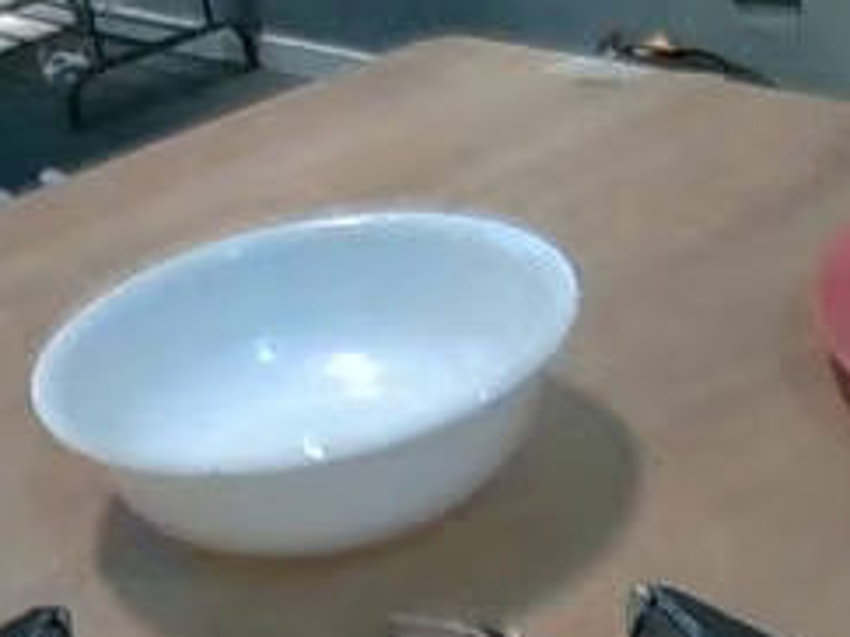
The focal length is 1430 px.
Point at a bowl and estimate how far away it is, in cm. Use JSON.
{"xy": [306, 372], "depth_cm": 42.6}
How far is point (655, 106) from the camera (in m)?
0.598
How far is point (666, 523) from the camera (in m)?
0.342
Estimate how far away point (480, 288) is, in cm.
40.7
